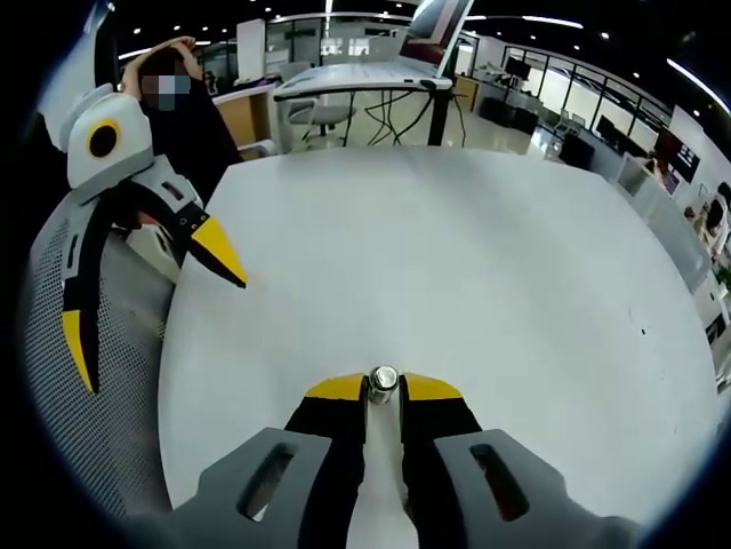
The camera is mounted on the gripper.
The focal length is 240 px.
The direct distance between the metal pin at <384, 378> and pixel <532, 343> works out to 6.1 inches.
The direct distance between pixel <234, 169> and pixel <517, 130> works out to 189.9 inches.
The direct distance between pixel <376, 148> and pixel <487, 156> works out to 9.7 inches.
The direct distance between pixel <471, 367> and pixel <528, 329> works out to 3.0 inches.
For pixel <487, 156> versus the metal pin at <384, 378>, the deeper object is pixel <487, 156>.
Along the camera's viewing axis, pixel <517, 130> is 133.7 inches out.
